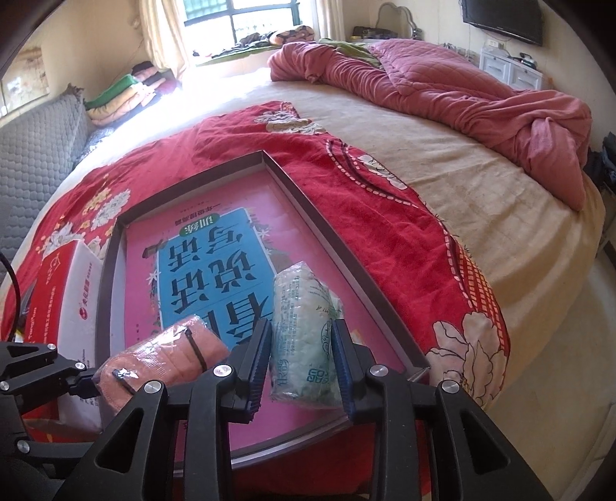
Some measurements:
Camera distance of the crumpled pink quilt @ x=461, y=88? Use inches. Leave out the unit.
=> 14.3
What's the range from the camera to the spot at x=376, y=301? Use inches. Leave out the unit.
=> 6.0
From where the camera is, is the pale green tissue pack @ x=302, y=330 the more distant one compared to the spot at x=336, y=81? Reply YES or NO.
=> NO
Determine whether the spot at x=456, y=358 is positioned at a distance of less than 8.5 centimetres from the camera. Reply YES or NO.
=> NO
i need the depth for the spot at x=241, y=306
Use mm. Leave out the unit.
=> 183
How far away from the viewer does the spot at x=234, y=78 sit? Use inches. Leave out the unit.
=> 48.1
